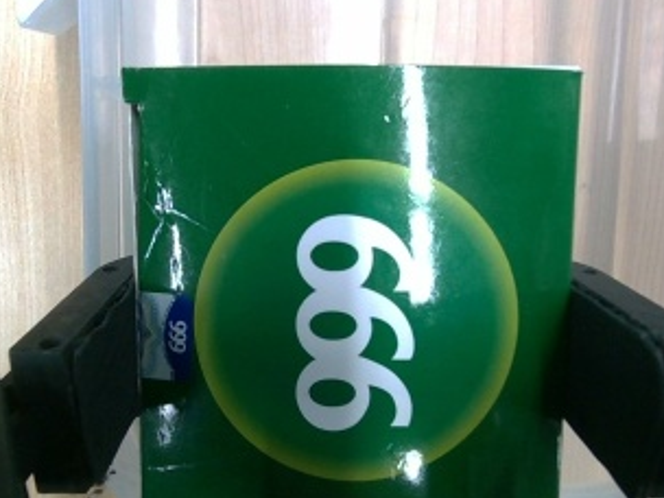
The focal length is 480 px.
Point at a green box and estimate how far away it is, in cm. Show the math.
Location: (350, 282)
Opposite edges: (140, 288), (568, 288)
Apparent size = 568 - 140 = 428 px
Real size ≈ 7.1 cm
Depth = focal length · real size / apparent size = 480 · 7.1 / 428 = 8.0 cm
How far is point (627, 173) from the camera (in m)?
0.200
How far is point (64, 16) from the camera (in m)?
0.128
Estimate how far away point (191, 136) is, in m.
0.074
